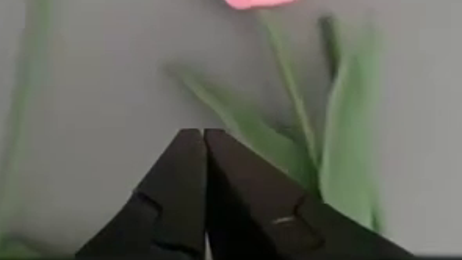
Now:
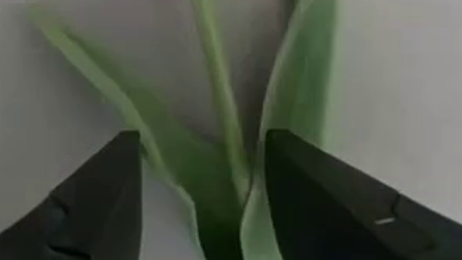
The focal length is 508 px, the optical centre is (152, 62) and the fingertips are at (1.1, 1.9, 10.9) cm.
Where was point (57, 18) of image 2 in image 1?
[190, 69]
